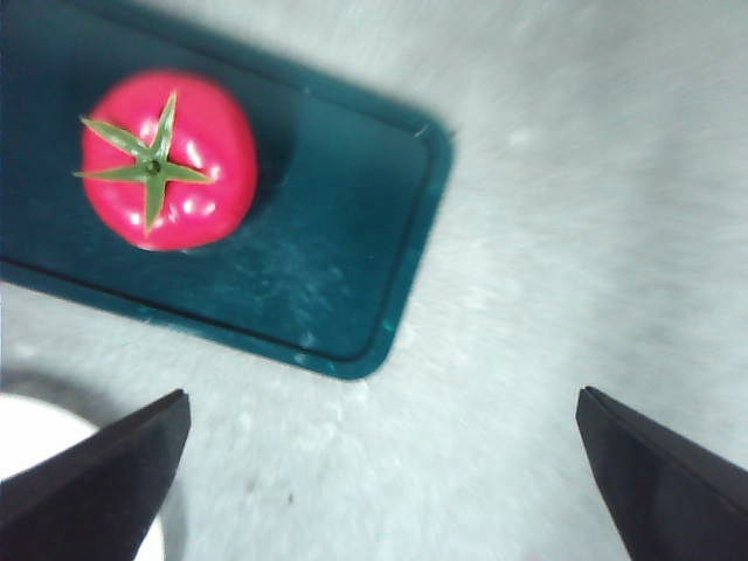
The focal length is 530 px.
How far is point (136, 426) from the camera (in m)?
0.10
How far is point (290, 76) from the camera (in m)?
0.30
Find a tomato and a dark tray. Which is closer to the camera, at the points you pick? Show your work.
Tomato: pixel (170, 157), depth ≈ 23.4 cm
Dark tray: pixel (305, 289), depth ≈ 30.8 cm
Comparison: 23.4 < 30.8
Closer: tomato
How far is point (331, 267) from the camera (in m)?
0.31
